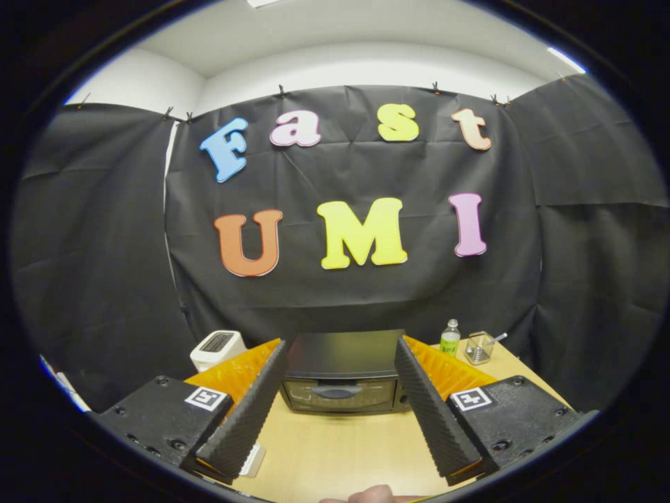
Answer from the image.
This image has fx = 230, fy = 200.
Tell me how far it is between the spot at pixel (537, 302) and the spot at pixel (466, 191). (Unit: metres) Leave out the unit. 0.779
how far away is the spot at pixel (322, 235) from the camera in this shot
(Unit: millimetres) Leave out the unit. 935
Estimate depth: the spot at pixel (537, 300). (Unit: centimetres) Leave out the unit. 82.4
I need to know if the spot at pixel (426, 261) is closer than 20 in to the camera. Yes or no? No
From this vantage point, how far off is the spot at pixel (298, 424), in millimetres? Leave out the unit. 408
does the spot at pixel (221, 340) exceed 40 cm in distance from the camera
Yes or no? Yes
